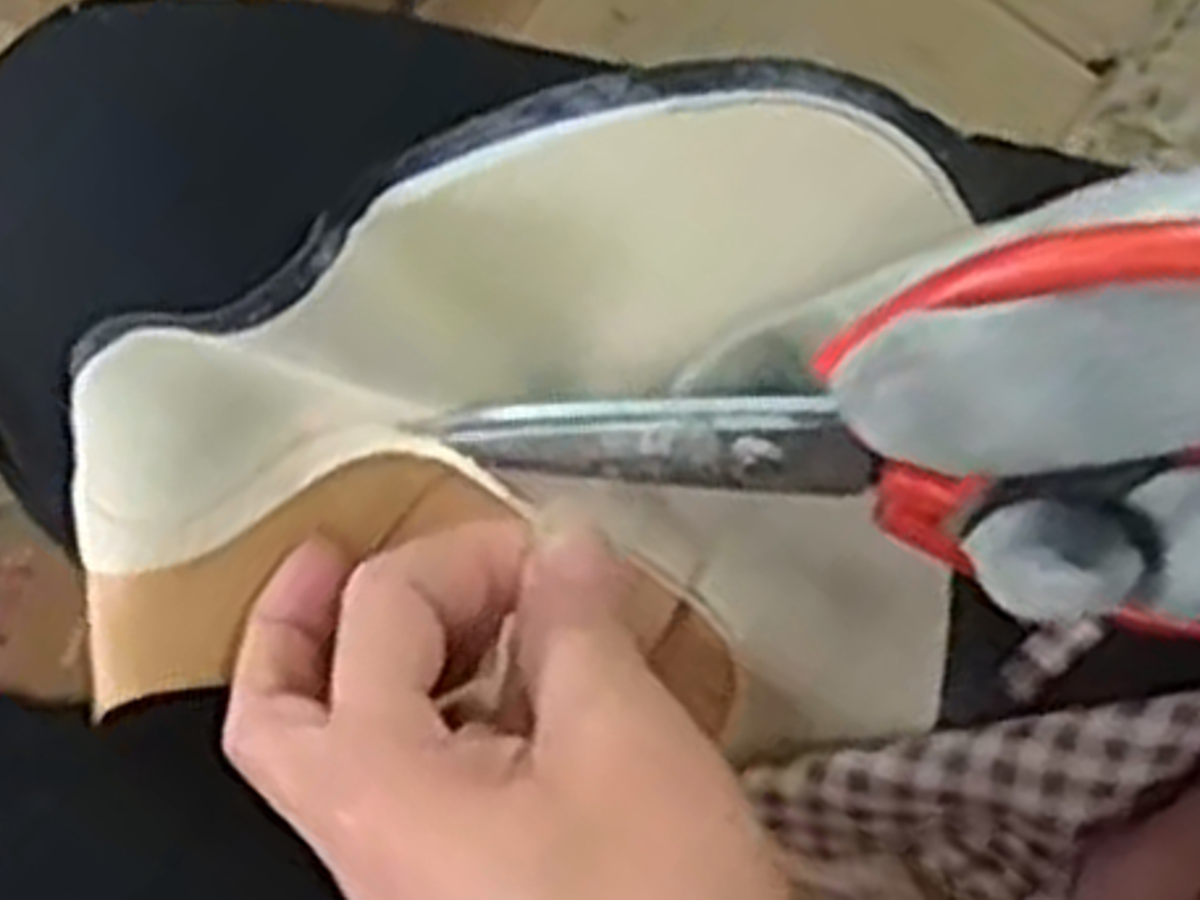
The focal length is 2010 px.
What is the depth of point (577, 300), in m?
0.377
